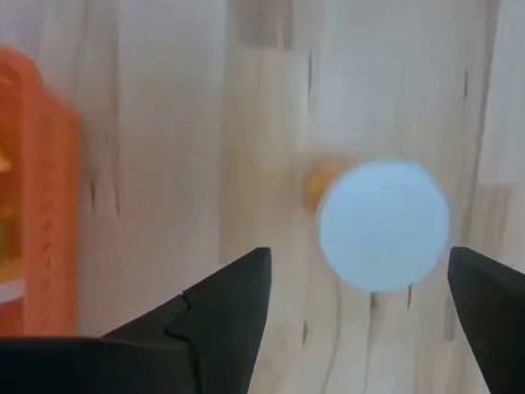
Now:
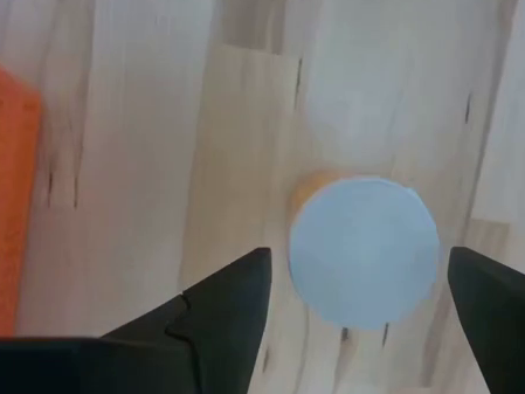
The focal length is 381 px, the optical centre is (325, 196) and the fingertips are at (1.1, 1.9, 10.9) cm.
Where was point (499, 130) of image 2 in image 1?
[496, 101]
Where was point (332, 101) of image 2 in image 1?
[341, 90]
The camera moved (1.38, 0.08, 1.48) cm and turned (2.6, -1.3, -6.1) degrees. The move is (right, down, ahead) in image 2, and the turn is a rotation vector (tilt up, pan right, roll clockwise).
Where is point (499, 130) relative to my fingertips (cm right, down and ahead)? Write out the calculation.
In image 1: (496, 101)
Lens distortion: small
With the camera's turn undone = (496, 101) rotated by (-2.6, 1.3, 6.1) degrees = (513, 137)
Shift in x = 513 - 499 = 14 px
Pixels from centre = 513 - 325 = 188 px
Depth = (focal length × move right - pixels from centre × move ahead) / shift = (381 × 1.38 - 188 × 1.48) / 14 = (525.78 - 278.24) / 14 = 247.54 / 14 = 17.7 cm
Right of the camera = (x - centre x) × depth / focal length = (499 - 325) × 17.7 / 381 = 8.1 cm
Down from the camera = (y - centre y) × depth / focal length = (130 - 196) × 17.7 / 381 = -3.1 cm
From the fingertips = (right, down, depth) - fingertips = (8.1, -3.1, 17.7) - (1.1, 1.9, 10.9) = (7.0, -5.0, 6.8) cm
Between the fingers? no
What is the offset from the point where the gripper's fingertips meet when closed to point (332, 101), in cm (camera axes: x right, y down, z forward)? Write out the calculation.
In image 1: (341, 90)
Lens distortion: small
With the camera's turn undone = (341, 90) rotated by (-2.6, 1.3, 6.1) degrees = (360, 111)
Shift in x = 360 - 332 = 28 px
Pixels from centre = 360 - 325 = 35 px
Depth = (focal length × move right - pixels from centre × move ahead) / shift = (381 × 1.38 - 35 × 1.48) / 28 = (525.78 - 51.8) / 28 = 473.98 / 28 = 16.9 cm
Right of the camera = (x - centre x) × depth / focal length = (332 - 325) × 16.9 / 381 = 0.3 cm
Down from the camera = (y - centre y) × depth / focal length = (101 - 196) × 16.9 / 381 = -4.2 cm
From the fingertips = (right, down, depth) - fingertips = (0.3, -4.2, 16.9) - (1.1, 1.9, 10.9) = (-0.8, -6.1, 6.0) cm
Between the fingers? no
